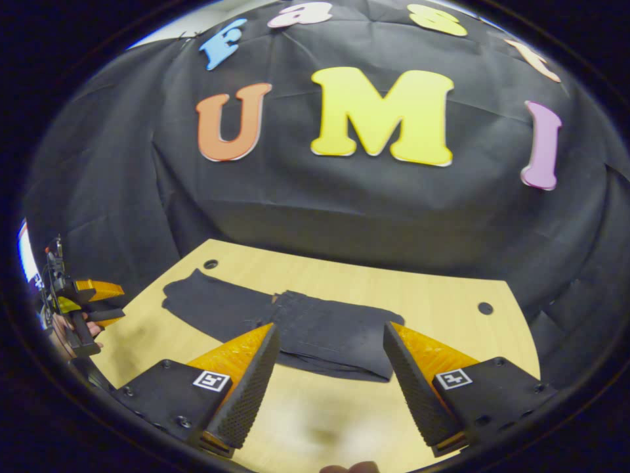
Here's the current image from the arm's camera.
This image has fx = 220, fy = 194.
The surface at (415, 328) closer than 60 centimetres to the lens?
yes

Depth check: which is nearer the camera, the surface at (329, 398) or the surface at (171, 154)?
the surface at (329, 398)

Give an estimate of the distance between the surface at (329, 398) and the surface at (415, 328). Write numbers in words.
twenty-five centimetres

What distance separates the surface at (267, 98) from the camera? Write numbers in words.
forty-eight centimetres

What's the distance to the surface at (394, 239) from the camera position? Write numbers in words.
fifty-six centimetres

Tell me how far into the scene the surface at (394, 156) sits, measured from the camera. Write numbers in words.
forty-six centimetres

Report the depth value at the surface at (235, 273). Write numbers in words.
sixty-one centimetres

